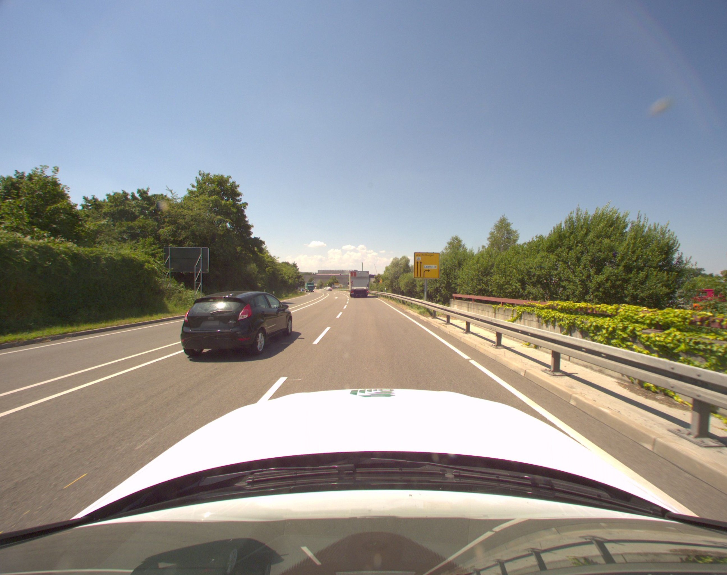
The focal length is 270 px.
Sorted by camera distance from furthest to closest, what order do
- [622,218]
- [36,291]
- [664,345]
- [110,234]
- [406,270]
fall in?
1. [406,270]
2. [110,234]
3. [622,218]
4. [36,291]
5. [664,345]

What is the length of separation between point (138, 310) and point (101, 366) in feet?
35.3

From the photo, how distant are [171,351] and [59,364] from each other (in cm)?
306

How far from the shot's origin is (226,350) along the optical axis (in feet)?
16.2

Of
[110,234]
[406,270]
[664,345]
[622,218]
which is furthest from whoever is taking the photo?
[406,270]

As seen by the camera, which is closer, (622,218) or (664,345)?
(664,345)

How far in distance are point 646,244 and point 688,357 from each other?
16.2 metres

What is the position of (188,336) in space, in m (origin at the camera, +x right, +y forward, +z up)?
(-2.80, 4.23, -0.78)

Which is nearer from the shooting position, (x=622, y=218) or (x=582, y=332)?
(x=582, y=332)

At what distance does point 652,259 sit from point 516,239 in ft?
47.2

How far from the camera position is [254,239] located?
26263mm

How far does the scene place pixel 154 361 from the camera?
5709 mm

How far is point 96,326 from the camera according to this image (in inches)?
389

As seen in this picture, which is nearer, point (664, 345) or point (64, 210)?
point (664, 345)

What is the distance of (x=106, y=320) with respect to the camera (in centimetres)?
1153

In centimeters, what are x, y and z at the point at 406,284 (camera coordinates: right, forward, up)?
(832, 5909, 35)

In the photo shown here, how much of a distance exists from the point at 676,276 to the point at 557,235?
5874 millimetres

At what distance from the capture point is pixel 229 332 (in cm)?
503

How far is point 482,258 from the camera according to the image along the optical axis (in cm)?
2886

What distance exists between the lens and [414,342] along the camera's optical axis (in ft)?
24.0

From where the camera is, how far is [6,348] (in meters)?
7.28

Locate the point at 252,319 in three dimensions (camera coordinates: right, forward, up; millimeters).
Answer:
(-2569, 5995, -726)

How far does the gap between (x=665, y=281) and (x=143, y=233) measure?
34.1 metres
